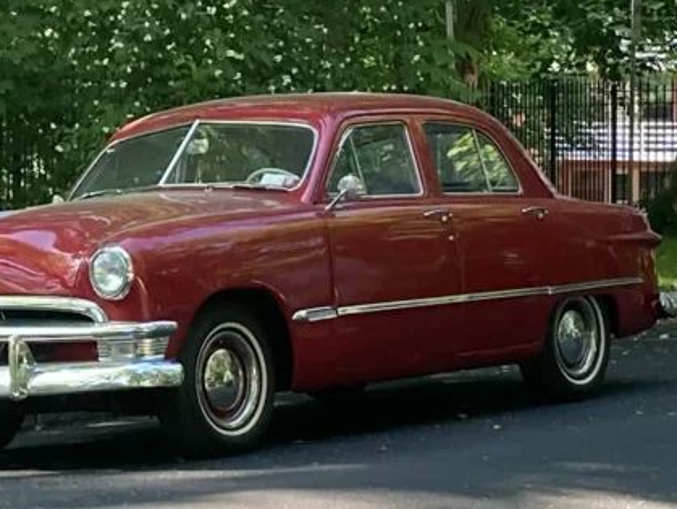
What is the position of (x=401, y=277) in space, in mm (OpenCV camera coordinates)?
(335, 120, 10350)

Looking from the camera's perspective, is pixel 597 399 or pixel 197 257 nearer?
pixel 197 257

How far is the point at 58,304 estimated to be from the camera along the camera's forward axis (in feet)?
29.4

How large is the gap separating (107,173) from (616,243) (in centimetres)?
324

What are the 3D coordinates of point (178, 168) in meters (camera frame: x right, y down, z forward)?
(-0.87, -0.47, 10.58)

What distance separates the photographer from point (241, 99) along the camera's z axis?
1115 centimetres

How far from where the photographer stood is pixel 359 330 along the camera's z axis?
10052 millimetres

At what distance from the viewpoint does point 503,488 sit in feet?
27.3

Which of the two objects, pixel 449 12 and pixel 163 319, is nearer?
pixel 163 319

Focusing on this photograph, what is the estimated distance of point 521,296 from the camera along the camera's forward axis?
11206 millimetres

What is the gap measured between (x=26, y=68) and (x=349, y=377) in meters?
6.28

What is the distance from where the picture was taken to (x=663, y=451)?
9.31m

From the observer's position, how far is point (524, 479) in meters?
8.55

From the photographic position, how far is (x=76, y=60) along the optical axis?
15.3 metres

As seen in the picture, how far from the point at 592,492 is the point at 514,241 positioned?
3.19 metres

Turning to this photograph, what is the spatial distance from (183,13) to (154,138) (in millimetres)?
4197

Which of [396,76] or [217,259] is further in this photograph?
[396,76]

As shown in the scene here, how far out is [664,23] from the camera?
36599mm

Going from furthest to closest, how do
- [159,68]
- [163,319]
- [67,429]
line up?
[159,68] > [67,429] > [163,319]

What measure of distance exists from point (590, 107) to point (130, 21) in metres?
14.5

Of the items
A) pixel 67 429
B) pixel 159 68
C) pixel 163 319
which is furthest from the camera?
pixel 159 68

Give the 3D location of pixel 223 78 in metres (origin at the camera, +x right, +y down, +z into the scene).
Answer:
(-0.89, -1.36, 14.96)

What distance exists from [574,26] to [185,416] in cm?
2626
